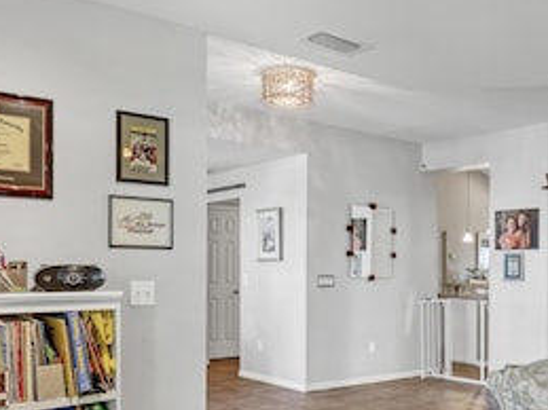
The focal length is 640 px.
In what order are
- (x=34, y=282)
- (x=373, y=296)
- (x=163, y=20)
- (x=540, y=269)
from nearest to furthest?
(x=34, y=282)
(x=163, y=20)
(x=540, y=269)
(x=373, y=296)

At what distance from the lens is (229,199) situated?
790cm

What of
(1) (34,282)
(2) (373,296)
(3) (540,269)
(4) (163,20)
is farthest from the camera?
(2) (373,296)

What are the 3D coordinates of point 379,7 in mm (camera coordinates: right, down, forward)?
(507, -911, 3047)

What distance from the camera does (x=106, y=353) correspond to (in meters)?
2.77

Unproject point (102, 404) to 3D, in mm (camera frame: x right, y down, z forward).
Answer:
(-742, 886, 2825)

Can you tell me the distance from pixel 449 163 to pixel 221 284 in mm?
3433

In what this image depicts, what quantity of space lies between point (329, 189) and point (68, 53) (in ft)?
12.4

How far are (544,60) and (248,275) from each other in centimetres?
438

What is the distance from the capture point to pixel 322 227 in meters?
6.49

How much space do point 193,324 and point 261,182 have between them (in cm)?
388

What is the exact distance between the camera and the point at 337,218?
21.6 ft

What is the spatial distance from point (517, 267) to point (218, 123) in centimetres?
311

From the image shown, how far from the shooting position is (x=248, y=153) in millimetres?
6593

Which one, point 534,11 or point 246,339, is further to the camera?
point 246,339

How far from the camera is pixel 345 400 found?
5.81 metres

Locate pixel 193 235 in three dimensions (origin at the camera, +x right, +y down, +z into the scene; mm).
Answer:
(-402, 171, 3367)

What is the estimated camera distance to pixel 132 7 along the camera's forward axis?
10.6 ft

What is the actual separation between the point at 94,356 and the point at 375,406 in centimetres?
346

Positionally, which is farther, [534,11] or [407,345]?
[407,345]

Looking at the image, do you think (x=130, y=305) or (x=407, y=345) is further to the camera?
(x=407, y=345)

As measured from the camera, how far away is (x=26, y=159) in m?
2.95

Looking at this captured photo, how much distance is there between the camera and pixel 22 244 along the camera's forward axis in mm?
2909
